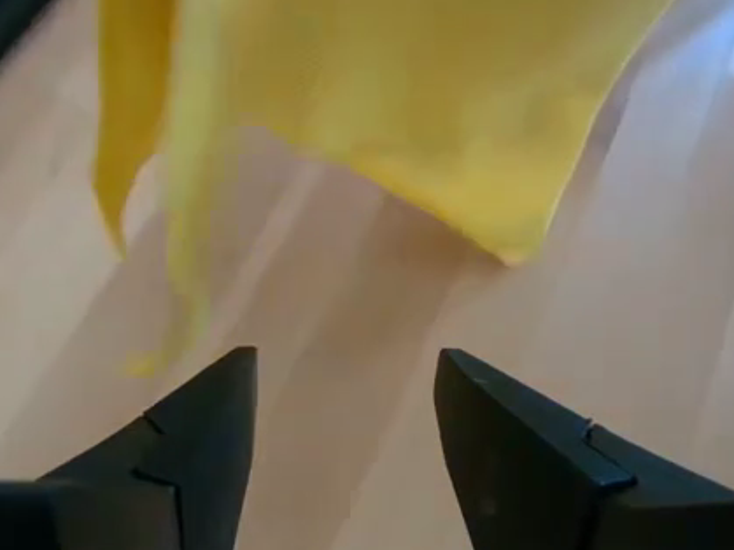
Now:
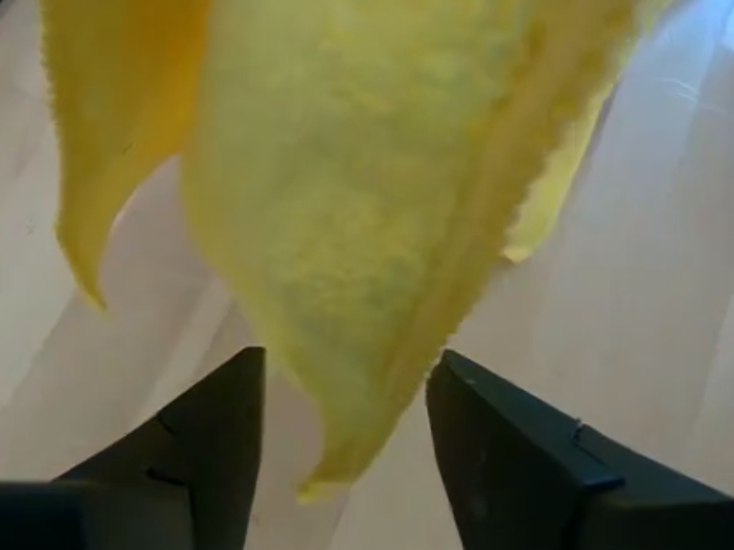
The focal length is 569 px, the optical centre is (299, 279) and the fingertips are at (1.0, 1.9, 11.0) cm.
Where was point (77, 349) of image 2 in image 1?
[99, 343]
